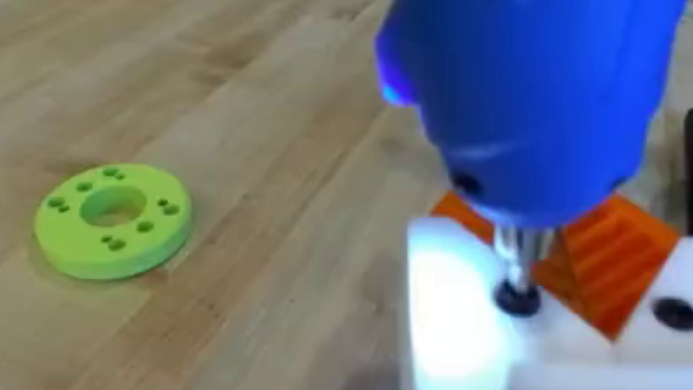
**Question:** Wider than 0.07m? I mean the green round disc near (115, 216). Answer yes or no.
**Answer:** Yes.

